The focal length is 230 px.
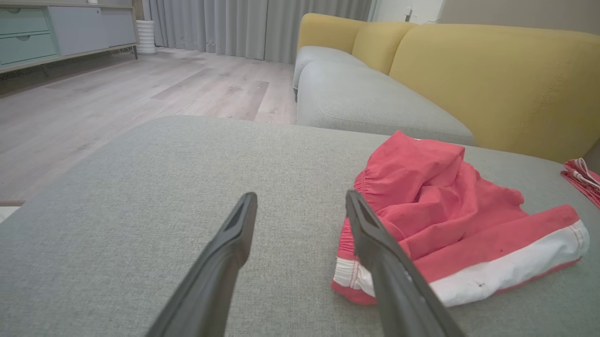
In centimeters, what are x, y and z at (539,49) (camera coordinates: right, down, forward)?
(69.6, -37.8, 62.0)

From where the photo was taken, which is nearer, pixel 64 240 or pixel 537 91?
pixel 64 240

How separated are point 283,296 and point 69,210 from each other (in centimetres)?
24.4

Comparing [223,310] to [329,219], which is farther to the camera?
[329,219]

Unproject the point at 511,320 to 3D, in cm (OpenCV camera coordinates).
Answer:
(18.9, 12.8, 19.3)

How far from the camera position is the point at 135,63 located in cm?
227.1

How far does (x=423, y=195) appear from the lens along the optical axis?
23.5cm

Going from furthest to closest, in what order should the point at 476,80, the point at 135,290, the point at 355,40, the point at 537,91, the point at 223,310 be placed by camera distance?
the point at 355,40 > the point at 476,80 > the point at 537,91 > the point at 135,290 > the point at 223,310

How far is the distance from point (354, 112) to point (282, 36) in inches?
129.60

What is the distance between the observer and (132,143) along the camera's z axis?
36.0 centimetres

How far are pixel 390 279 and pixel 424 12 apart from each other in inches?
94.27

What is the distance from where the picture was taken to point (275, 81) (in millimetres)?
2422

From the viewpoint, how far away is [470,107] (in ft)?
2.74

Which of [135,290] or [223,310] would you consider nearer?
[223,310]

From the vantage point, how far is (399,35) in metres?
1.55

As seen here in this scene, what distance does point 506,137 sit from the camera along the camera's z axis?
27.61 inches

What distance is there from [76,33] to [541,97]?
9.160 ft

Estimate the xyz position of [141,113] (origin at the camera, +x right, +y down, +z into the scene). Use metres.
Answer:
(-0.925, -0.383, 1.313)

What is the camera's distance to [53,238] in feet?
0.66

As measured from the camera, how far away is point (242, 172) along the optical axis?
0.31m

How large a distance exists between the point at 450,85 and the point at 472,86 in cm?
13.1

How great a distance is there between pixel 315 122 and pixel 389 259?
0.69 meters

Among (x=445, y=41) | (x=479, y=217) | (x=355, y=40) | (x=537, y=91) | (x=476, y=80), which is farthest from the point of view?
(x=355, y=40)
